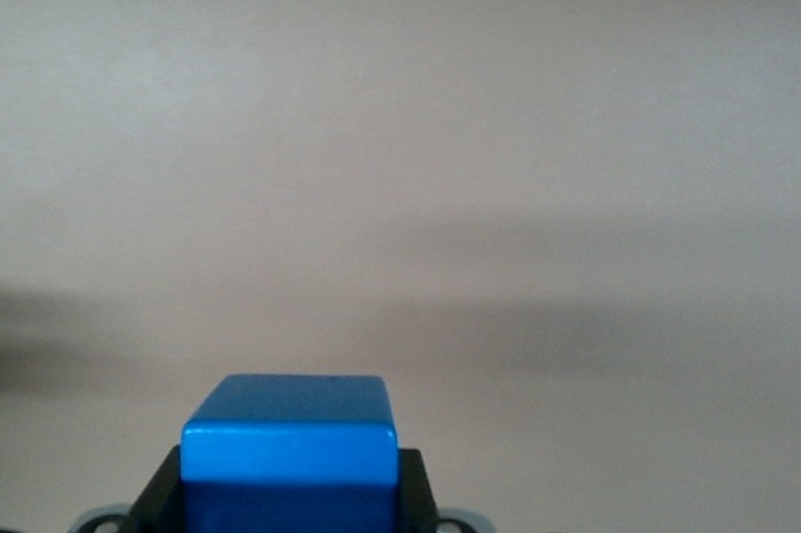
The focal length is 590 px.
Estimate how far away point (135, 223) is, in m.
0.451
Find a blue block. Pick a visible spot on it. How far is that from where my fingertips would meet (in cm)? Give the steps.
Where the fingertips would meet: at (299, 480), depth ~ 16.4 cm
Blue block: at (289, 506), depth ~ 13.5 cm
Forward = object depth - fingertip depth = 13.5 - 16.4 = -2.9 cm
Right of the fingertips ~ 0.0 cm
Down from the fingertips ~ -0.4 cm
Total distance = sqrt(forward**2 + right**2 + down**2) = sqrt((-2.9)**2 + 0.0**2 + (-0.4)**2) = 2.9 cm
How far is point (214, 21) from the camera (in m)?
0.416
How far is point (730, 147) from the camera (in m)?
0.418
